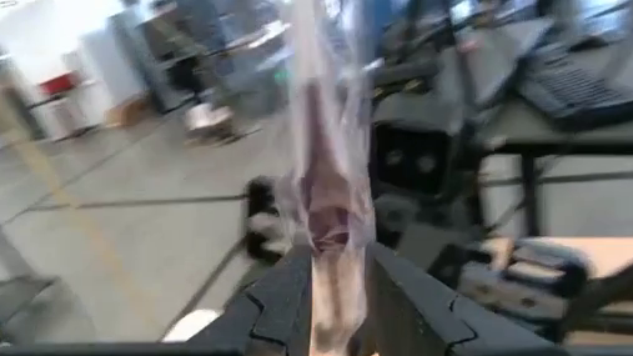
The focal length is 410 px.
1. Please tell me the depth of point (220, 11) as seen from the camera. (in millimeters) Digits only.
4720
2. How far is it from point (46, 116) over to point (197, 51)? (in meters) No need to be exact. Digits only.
2.71
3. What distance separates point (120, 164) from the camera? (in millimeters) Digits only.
4954
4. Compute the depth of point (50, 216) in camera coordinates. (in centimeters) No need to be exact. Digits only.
397
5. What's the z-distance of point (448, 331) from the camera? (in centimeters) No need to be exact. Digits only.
6
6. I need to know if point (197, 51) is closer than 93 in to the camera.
No
